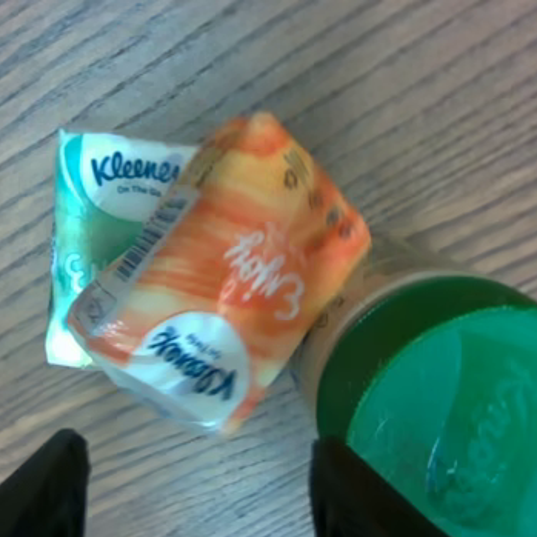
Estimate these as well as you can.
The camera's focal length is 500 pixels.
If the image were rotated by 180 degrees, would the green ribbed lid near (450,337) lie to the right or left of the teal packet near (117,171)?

Left

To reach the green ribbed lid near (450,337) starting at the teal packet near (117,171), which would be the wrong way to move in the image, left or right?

Left

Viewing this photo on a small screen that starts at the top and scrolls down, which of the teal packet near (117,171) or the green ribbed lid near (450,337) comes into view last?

The green ribbed lid

